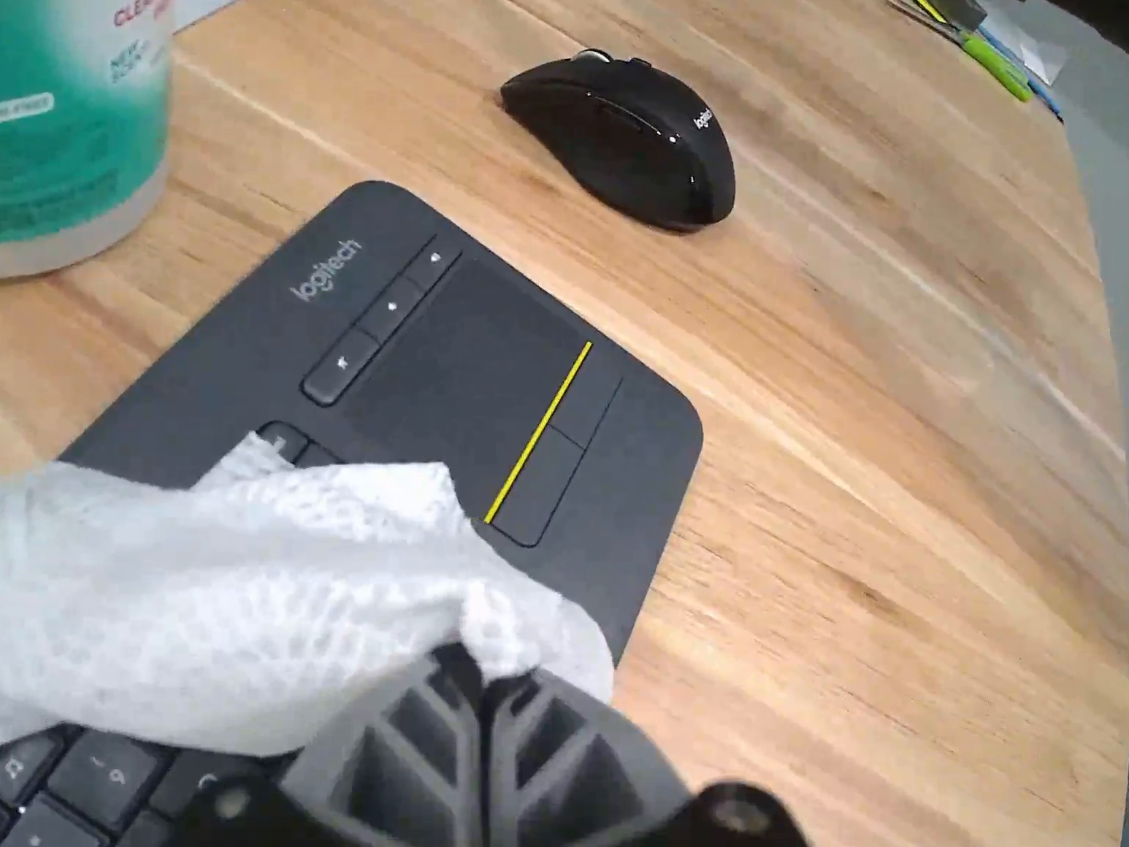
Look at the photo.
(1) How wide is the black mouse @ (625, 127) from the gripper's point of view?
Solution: about 2.3 inches
